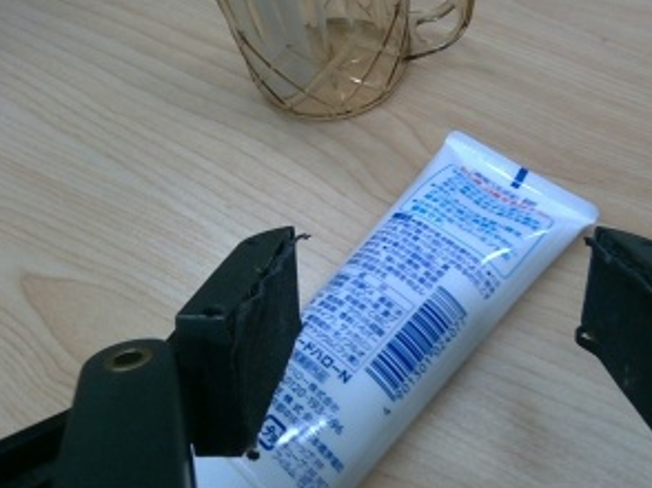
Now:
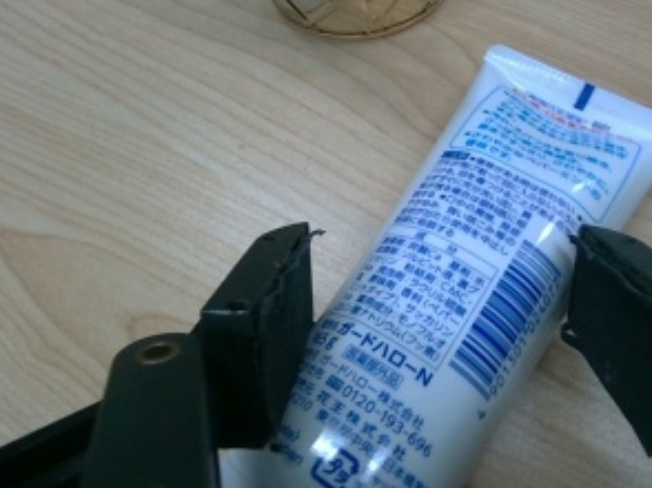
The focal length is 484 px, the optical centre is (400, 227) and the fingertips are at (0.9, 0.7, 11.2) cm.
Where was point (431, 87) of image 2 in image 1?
[384, 160]
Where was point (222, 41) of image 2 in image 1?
[215, 119]
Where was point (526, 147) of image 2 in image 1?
[459, 215]
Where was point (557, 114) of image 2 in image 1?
[495, 190]
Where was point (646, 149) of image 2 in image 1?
[557, 224]
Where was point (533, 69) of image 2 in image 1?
[482, 154]
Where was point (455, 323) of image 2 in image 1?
[374, 341]
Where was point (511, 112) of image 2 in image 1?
[454, 186]
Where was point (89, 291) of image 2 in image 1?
[98, 325]
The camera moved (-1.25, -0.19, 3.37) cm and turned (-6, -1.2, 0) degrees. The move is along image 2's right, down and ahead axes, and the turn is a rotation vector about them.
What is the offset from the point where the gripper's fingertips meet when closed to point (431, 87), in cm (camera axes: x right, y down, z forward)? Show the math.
Match in image 1: (384, 160)
Lens distortion: small
Corrected for the turn = (384, 160) rotated by (6, 1.2, 0) degrees = (394, 107)
Parallax in x = 394 − 431 = -37 px
Pixels from centre = 394 − 400 = -6 px
Depth = (focal length × move right − pixels from centre × move ahead) ÷ parallax = (484 × (-1.25) − (-6) × 3.37) ÷ (-37) = (-605 − (-20.22)) ÷ (-37) = -584.78 ÷ (-37) = 15.8 cm
Right of the camera = (x − centre x) × depth ÷ focal length = (431 − 400) × 15.8 ÷ 484 = 1.0 cm
Down from the camera = (y − centre y) × depth ÷ focal length = (87 − 227) × 15.8 ÷ 484 = -4.6 cm
Offset = (right, down, depth) − fingertips = (1.0, -4.6, 15.8) − (0.9, 0.7, 11.2) = (0.1, -5.3, 4.6) cm
Is that point where the fingertips would close? no
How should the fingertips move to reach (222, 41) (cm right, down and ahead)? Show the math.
Match in image 1: (215, 119)
Lens distortion: small, but the shift is too small to rely on once the turn is undone
Estimated depth ≈ 17.2 cm
Right of the camera = (x − centre x) × depth ÷ focal length = (222 − 400) × 17.2 ÷ 484 = -6.3 cm
Down from the camera = (y − centre y) × depth ÷ focal length = (41 − 227) × 17.2 ÷ 484 = -6.6 cm
Offset = (right, down, depth) − fingertips = (-6.3, -6.6, 17.2) − (0.9, 0.7, 11.2) = (-7.2, -7.3, 6.0) cm
Is that point where the fingertips would close? no
